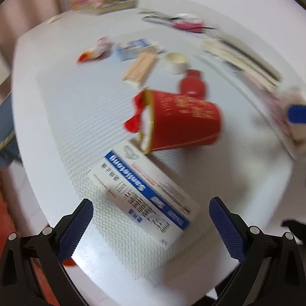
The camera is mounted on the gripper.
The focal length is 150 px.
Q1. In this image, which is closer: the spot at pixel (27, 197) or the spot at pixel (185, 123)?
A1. The nearer one is the spot at pixel (185, 123).

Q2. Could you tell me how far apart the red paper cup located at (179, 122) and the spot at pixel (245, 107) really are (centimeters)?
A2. Straight line: 18.1 cm.

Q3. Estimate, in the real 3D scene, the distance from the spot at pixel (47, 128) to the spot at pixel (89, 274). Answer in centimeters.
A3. roughly 20.2 cm

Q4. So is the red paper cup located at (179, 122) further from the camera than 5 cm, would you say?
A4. Yes.

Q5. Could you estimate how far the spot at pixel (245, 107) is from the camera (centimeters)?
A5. The camera is 21.7 cm from the spot at pixel (245, 107).

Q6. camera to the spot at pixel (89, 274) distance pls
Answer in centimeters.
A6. About 11.0 cm.

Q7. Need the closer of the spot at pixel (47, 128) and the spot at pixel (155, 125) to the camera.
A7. The spot at pixel (155, 125) is closest.

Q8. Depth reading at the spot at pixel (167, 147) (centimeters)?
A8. 14.0 cm, roughly.

